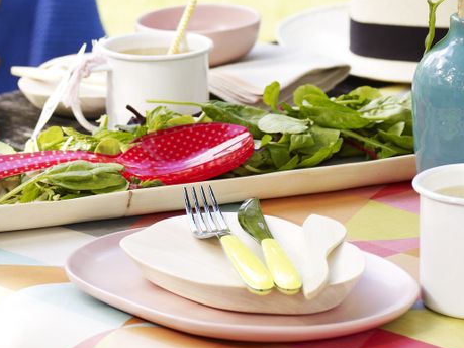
What depth would a depth sensor at the camera report for the red polka dot salad spoon at column 137, row 163? No need to be exact. Tell me briefly.
5 ft, roughly.

Work out how far the red polka dot salad spoon at column 137, row 163 is from the pink dinner plate at column 238, row 326. No need to be exact. Answer in a sentence.
It comes to 1 ft.

Need the closer of the white serving tray and the pink dinner plate at column 238, row 326 to the camera. Answer in a sentence.
I'd say the pink dinner plate.

Give the depth of point column 236, row 172 relative to the camera. No need to be exact. Answer in a sentence.
That's 5 ft.

what is distance of point column 40, row 204 to the camera
No need to be exact. Tell me briefly.
5 ft or so.

What's the depth to point column 204, row 156? No need to be exact. Answer in a sentence.
Its depth is about 5 ft.

